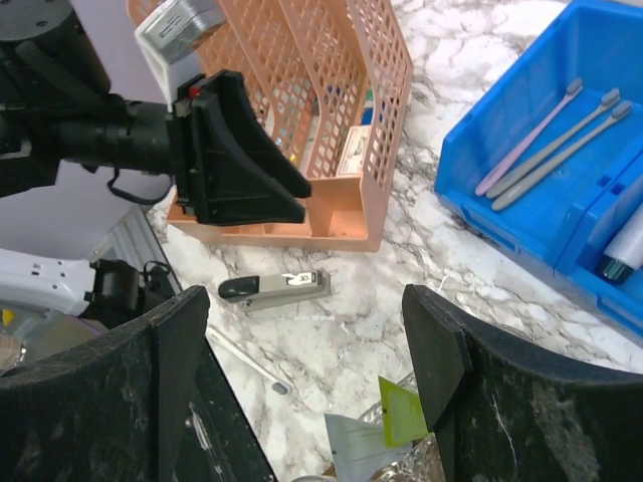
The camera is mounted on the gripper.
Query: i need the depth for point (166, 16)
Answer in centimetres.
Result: around 24.2 centimeters
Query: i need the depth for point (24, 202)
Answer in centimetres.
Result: around 70.3 centimeters
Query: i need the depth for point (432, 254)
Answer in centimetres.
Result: around 48.4 centimeters
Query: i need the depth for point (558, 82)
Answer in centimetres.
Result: around 46.0 centimeters
